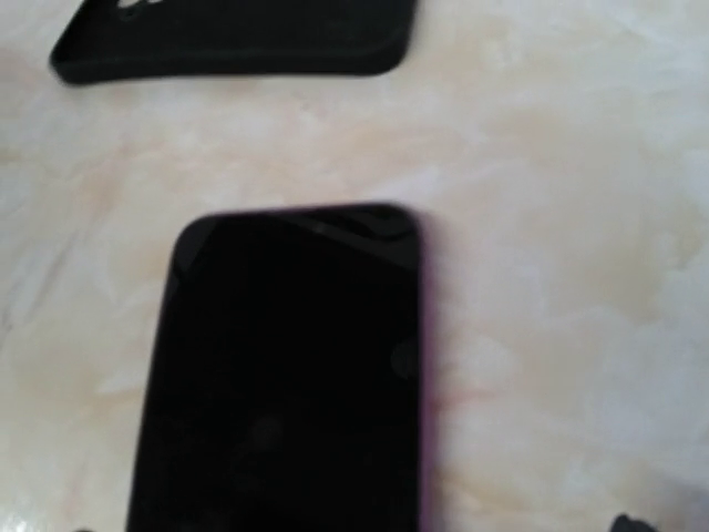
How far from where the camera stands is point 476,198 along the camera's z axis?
0.155m

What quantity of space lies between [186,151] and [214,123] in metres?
0.014

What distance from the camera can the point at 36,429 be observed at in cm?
14.8

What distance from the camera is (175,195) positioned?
0.177m

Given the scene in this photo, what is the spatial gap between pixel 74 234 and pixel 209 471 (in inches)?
3.87

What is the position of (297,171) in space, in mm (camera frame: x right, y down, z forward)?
(-16, -29, 172)

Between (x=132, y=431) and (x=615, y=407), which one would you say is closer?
(x=615, y=407)

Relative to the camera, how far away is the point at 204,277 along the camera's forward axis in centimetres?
15.2

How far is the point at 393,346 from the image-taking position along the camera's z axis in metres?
0.132

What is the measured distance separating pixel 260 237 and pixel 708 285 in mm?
120

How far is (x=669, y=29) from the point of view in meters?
0.172

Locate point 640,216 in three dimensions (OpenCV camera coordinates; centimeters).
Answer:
(7.9, -1.3, 14.3)

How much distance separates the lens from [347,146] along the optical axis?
173 millimetres

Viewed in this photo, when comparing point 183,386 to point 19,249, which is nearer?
point 183,386

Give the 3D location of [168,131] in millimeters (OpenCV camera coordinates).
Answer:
(-64, -48, 192)

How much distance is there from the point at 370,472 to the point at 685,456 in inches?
2.84

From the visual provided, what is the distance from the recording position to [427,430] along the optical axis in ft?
0.424

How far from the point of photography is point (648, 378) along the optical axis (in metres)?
0.124

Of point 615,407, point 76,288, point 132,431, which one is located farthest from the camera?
point 76,288

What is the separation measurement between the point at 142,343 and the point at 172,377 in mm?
21

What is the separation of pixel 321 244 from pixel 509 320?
0.052 m

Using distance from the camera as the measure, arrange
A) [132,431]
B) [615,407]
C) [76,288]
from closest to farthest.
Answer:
[615,407], [132,431], [76,288]

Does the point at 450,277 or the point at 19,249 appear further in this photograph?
the point at 19,249
